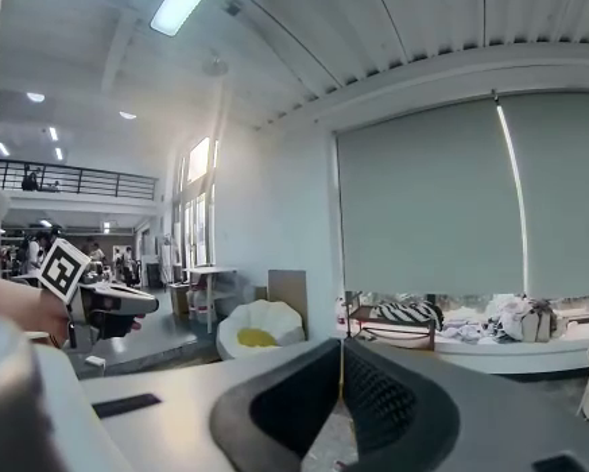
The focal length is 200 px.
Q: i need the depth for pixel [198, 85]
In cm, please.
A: 193.8cm
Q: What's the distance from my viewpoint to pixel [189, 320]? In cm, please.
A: 289.1cm
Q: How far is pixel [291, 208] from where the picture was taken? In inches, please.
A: 95.7in
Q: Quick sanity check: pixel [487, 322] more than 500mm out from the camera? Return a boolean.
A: True
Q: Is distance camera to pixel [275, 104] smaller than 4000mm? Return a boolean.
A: True
